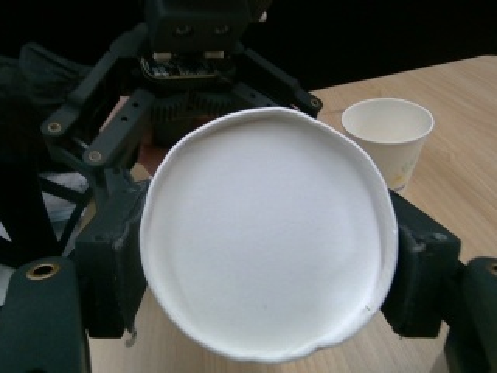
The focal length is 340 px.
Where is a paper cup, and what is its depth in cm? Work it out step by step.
Location: (267, 235)
Endpoints: (147, 275), (387, 195)
Size in the image = sqrt((387 - 147)^2 + (275 - 195)^2) = 253 px
Real size: about 5.6 cm
Depth = focal length * real size / size in the image = 340 * 5.6 / 253 = 7.5 cm
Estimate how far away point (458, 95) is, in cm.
43.1
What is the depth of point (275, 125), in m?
0.077
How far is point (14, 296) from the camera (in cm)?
6.1
